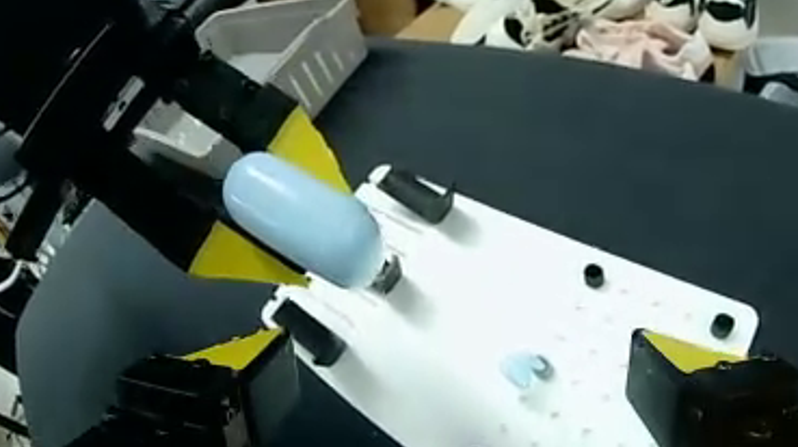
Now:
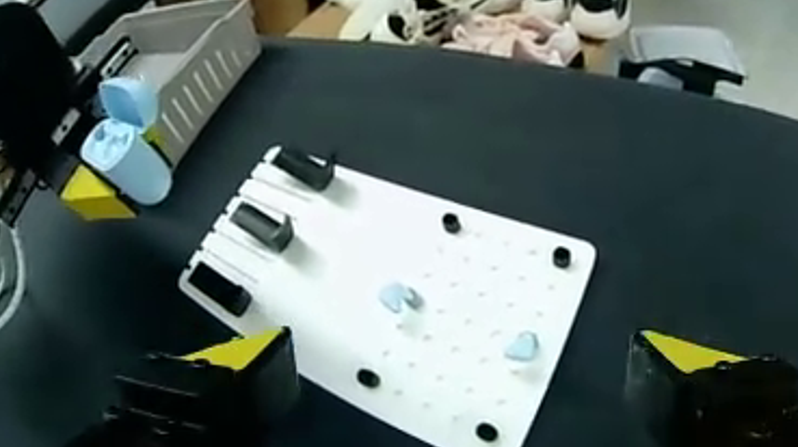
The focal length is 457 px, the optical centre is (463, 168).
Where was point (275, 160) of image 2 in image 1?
[382, 183]
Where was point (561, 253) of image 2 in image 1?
[722, 321]
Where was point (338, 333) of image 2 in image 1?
[448, 401]
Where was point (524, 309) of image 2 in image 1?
hidden
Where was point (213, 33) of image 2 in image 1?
[312, 31]
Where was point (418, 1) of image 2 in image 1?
[536, 3]
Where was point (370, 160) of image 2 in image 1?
[494, 190]
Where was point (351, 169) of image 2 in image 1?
[473, 200]
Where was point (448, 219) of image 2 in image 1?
[591, 270]
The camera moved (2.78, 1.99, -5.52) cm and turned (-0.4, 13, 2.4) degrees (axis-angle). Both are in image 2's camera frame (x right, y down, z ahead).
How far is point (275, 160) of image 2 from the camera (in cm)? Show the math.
Same point in image 1: (382, 183)
Lens distortion: too large to triangulate
Estimated depth ~ 35.6 cm
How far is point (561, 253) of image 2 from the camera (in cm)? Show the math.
Same point in image 1: (722, 321)
Lens distortion: too large to triangulate
Estimated depth ~ 28.9 cm
